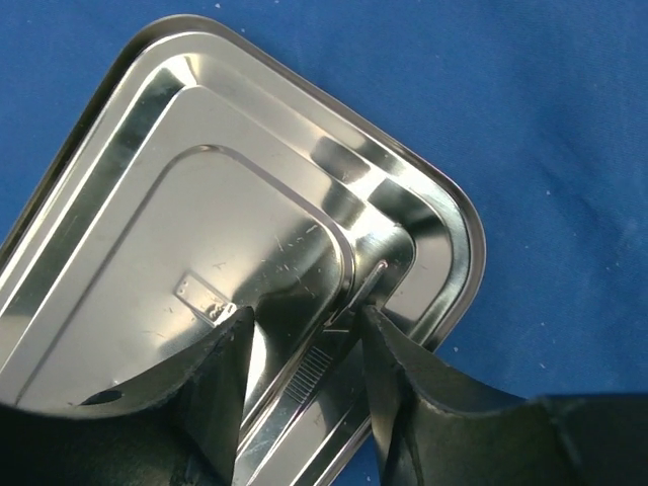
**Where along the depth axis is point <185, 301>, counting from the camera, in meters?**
0.159 m

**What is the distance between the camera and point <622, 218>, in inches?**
5.1 in

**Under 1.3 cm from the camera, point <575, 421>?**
No

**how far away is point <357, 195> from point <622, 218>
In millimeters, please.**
88 mm

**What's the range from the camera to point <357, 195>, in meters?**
0.145 m

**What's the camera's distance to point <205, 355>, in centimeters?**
9.6 cm

